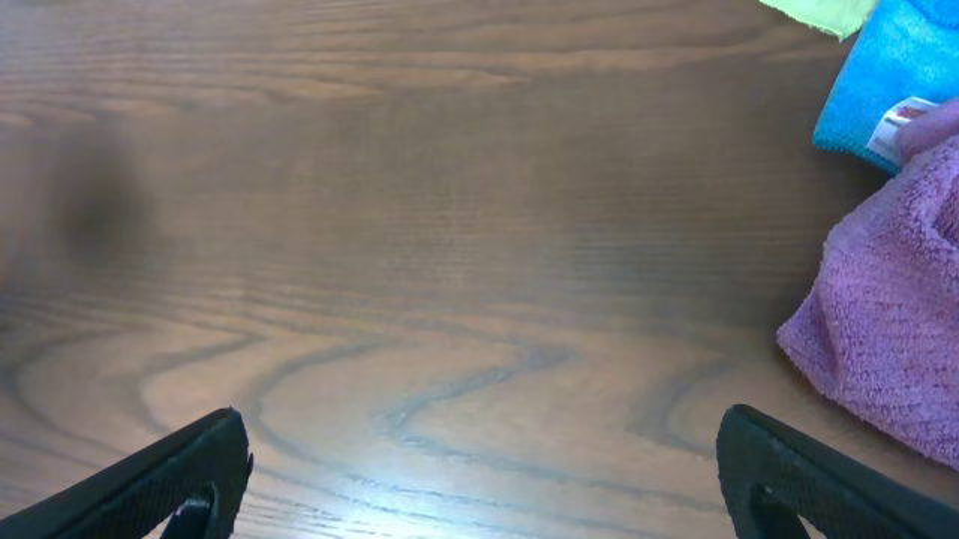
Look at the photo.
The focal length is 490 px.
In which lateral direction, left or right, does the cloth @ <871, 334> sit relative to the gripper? Right
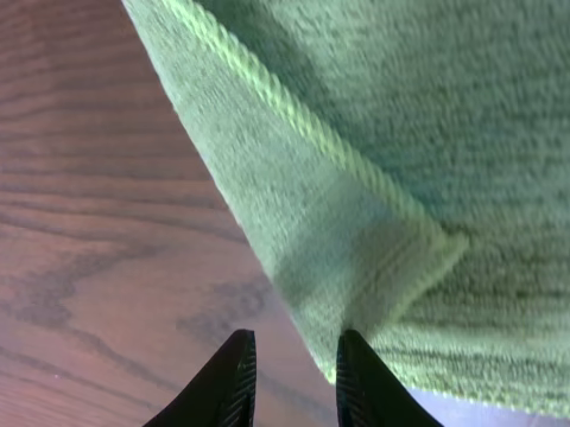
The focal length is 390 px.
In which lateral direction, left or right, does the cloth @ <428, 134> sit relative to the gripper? Right
